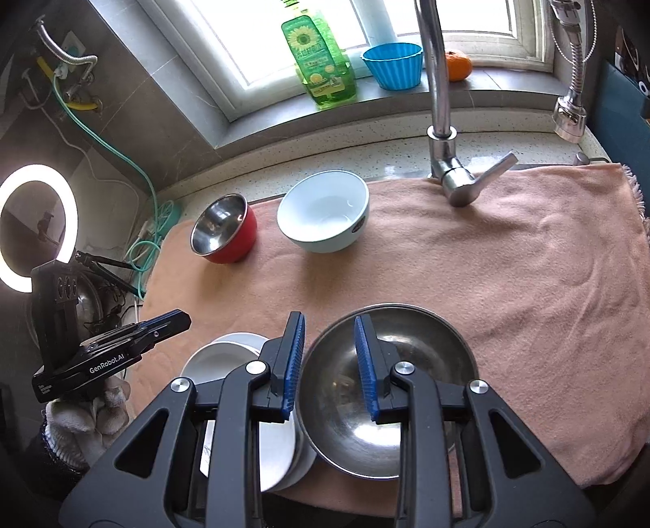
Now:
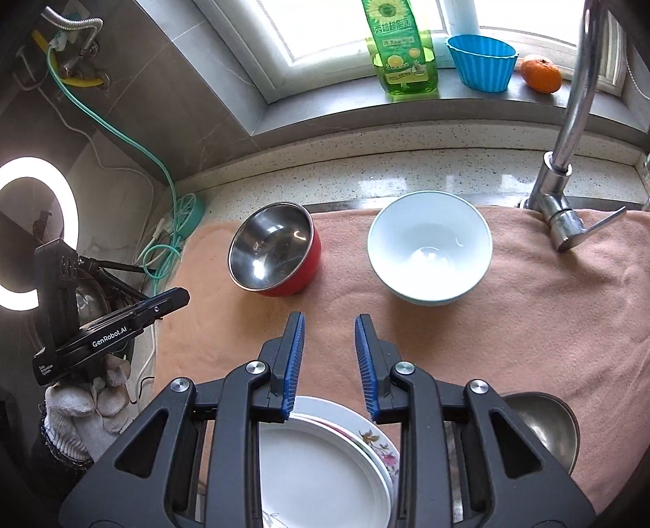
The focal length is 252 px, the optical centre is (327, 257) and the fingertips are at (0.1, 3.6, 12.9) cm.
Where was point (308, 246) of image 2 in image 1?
[242, 220]
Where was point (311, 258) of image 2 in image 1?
[246, 230]
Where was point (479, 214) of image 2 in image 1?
[363, 183]
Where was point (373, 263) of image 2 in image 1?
[281, 228]
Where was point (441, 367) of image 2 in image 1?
[342, 305]
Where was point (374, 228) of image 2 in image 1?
[284, 204]
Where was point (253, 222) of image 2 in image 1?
[210, 211]
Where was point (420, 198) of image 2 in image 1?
[320, 178]
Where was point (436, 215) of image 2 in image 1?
[334, 188]
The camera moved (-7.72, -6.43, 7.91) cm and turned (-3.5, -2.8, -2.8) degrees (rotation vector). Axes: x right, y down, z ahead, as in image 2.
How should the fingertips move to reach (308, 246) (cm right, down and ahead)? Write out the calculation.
In image 1: (242, 220)
Lens distortion: too large to triangulate
Depth ≈ 24.4 cm
Right of the camera = (x − centre x) × depth / focal length = (308 − 327) × 24.4 / 252 = -1.8 cm
Down from the camera = (y − centre y) × depth / focal length = (246 − 257) × 24.4 / 252 = -1.1 cm
From the fingertips = (right, down, depth) − fingertips = (-1.8, -1.1, 24.4) − (0.1, 3.6, 12.9) = (-1.9, -4.7, 11.5) cm
Would closing now pinch that exact spot? no
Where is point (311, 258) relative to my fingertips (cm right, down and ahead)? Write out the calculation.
In image 1: (246, 230)
Lens distortion: too large to triangulate
Depth ≈ 25.2 cm
Right of the camera = (x − centre x) × depth / focal length = (311 − 327) × 25.2 / 252 = -1.6 cm
Down from the camera = (y − centre y) × depth / focal length = (258 − 257) × 25.2 / 252 = 0.1 cm
From the fingertips = (right, down, depth) − fingertips = (-1.6, 0.1, 25.2) − (0.1, 3.6, 12.9) = (-1.7, -3.5, 12.3) cm
Would closing now pinch that exact spot? no
